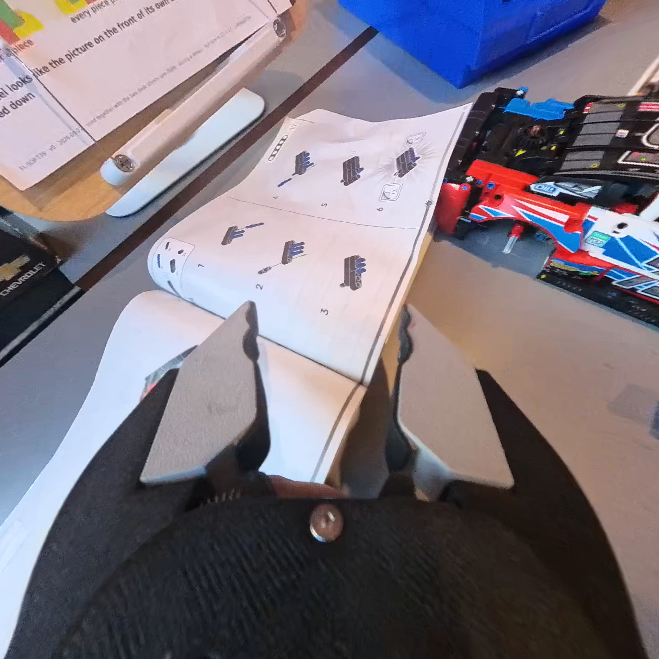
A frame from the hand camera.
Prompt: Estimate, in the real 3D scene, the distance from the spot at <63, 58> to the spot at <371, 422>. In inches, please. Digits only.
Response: 12.6

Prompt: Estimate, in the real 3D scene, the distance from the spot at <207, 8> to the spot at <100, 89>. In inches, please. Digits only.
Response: 4.4

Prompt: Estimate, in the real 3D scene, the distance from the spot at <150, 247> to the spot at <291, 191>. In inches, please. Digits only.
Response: 6.0

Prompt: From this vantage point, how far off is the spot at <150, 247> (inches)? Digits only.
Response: 10.9

